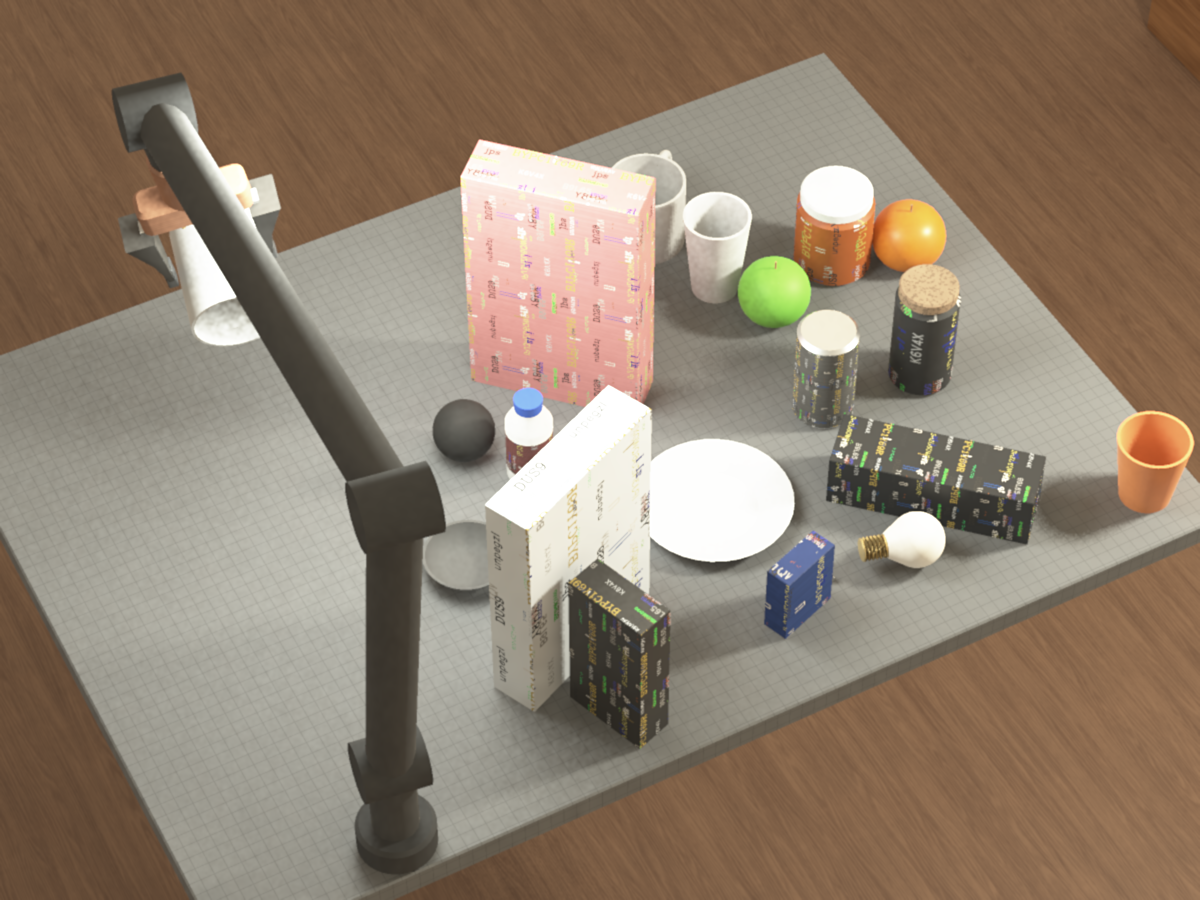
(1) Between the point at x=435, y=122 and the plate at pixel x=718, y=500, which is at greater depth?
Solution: the point at x=435, y=122
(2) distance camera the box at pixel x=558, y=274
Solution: roughly 3.19 m
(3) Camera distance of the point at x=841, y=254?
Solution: roughly 3.41 m
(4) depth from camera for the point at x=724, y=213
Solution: roughly 3.41 m
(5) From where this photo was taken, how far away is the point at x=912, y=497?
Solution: roughly 3.20 m
